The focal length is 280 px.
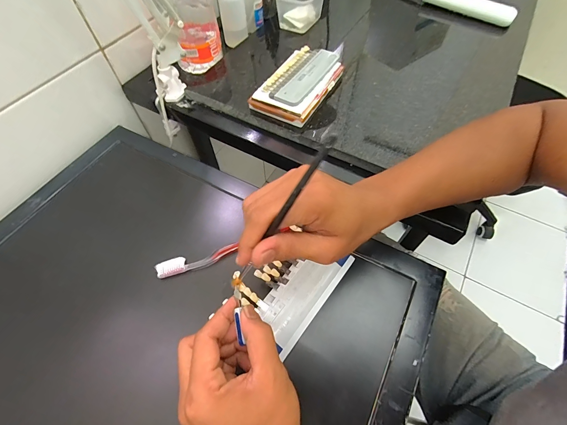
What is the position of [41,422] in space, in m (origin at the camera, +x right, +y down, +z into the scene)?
(-0.328, 0.285, 0.381)

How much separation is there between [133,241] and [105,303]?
11.8 cm

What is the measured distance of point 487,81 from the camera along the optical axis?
1.552 feet

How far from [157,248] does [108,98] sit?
1.005 ft

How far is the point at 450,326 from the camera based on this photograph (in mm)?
474

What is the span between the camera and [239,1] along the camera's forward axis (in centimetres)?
51.4

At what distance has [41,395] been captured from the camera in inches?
15.51

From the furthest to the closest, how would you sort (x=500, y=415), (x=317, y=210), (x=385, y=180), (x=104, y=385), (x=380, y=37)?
(x=380, y=37) → (x=104, y=385) → (x=500, y=415) → (x=385, y=180) → (x=317, y=210)

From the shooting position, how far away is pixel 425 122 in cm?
42.4

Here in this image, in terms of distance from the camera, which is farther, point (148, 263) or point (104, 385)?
point (148, 263)

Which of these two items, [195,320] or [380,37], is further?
[380,37]

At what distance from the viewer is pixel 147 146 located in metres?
0.499

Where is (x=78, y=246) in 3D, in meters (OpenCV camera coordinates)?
(-0.353, 0.059, 0.486)

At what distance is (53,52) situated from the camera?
0.436m

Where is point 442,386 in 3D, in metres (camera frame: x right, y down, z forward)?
(0.259, 0.284, 0.458)

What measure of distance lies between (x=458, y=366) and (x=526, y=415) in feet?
0.505

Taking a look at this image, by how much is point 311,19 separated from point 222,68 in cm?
20.6

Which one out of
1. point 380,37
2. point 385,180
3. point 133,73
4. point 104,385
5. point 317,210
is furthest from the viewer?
point 380,37

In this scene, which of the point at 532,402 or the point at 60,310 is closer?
the point at 532,402

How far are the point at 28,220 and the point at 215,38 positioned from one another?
0.427 m

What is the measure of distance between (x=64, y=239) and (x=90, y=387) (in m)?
0.239

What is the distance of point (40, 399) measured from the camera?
1.282ft

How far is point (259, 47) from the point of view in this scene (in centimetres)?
62.7
